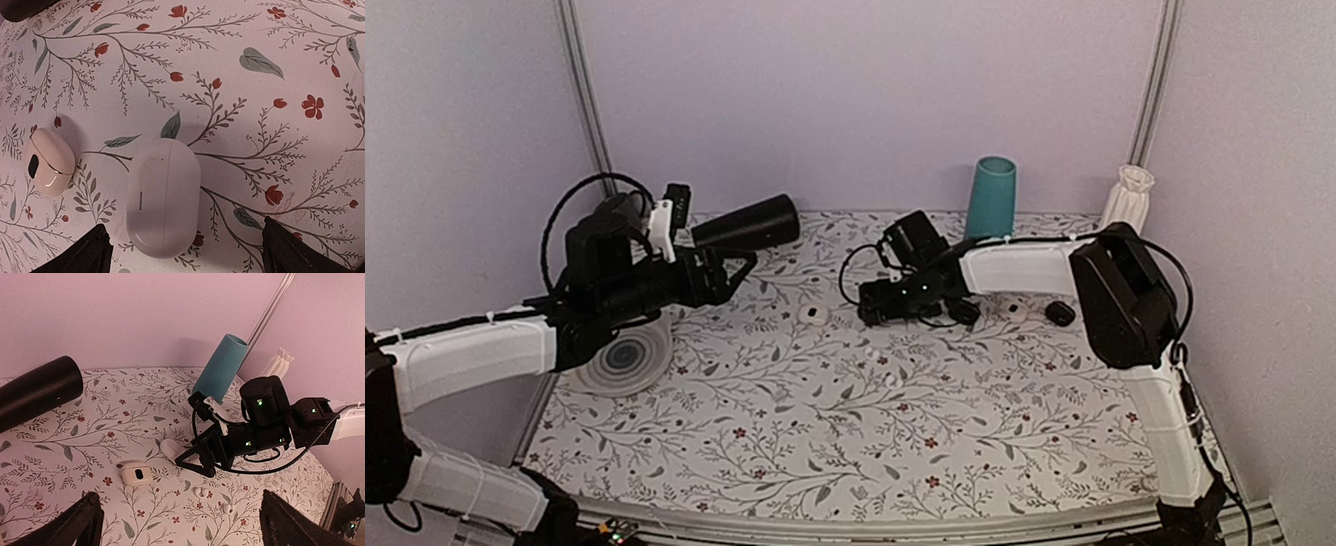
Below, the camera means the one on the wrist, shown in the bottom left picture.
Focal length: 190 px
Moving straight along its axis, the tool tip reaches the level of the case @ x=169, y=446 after 25 cm.
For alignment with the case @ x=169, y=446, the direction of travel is left.
